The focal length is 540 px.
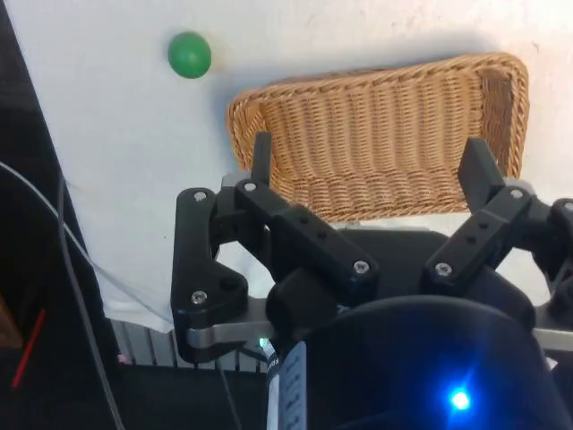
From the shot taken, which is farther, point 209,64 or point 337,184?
point 337,184

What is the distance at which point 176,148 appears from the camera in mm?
666

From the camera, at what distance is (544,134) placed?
621 millimetres

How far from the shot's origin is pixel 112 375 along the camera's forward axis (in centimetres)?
109.8

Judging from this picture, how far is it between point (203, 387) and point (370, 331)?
104.7cm

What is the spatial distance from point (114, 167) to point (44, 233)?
0.67m

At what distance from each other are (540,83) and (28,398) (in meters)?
1.09

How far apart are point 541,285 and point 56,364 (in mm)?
952

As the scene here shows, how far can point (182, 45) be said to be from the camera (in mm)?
534

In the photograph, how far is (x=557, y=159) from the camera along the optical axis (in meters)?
0.65

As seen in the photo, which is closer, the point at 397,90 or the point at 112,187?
the point at 397,90

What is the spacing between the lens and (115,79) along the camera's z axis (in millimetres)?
599

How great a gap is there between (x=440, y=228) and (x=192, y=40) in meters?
0.41

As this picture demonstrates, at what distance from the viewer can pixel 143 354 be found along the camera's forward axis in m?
1.04

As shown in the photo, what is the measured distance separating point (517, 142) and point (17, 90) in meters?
1.01

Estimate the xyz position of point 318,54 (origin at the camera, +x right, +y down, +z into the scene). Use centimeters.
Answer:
(3.1, -17.6, 56.4)

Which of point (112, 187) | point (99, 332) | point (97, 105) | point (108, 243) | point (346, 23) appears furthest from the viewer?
point (99, 332)

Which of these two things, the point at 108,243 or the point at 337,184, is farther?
the point at 108,243

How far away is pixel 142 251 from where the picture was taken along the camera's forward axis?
2.672 ft

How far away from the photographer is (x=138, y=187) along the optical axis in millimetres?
718

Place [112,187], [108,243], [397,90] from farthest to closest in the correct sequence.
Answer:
[108,243]
[112,187]
[397,90]

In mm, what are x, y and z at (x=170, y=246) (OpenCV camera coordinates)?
(-173, 33, 803)

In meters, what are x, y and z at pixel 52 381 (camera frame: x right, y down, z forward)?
(-0.490, 0.326, 1.143)
